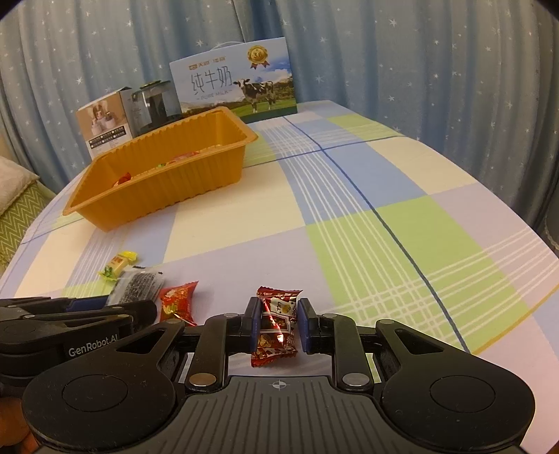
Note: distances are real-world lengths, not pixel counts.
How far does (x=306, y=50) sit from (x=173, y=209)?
25.67 inches

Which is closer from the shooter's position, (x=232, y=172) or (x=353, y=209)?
(x=353, y=209)

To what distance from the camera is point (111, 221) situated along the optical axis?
0.984 ft

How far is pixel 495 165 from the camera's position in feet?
2.35

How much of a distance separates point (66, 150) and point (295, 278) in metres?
1.37

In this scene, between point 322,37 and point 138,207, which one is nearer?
point 138,207

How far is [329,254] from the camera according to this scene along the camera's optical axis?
21.8 cm

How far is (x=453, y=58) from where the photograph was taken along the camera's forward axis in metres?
0.57

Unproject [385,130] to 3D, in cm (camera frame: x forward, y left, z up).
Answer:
(42.0, -19.6, 20.5)

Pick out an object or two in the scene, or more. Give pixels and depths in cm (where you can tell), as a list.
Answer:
- shiny red candy (278, 325): 12.8 cm
- cushion (14, 210)

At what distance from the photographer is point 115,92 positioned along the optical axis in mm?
458

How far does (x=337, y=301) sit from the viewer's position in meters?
0.18

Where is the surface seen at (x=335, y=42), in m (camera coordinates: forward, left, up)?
(0.603, -0.170, 0.596)

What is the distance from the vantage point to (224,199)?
1.033ft

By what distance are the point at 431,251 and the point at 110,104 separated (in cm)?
68.8

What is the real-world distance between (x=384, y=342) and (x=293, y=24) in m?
0.81

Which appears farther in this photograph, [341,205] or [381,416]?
[341,205]

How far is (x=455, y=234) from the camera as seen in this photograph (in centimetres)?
20.5
